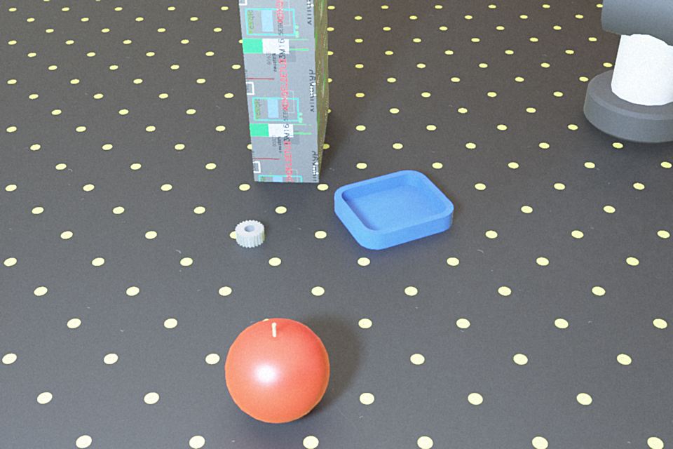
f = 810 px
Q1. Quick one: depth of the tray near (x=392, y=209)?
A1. 0.774 metres

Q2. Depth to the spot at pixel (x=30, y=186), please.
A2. 0.818 metres

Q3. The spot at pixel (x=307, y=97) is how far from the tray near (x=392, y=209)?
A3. 0.133 metres

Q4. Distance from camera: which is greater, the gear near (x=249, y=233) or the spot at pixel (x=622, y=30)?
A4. the spot at pixel (x=622, y=30)

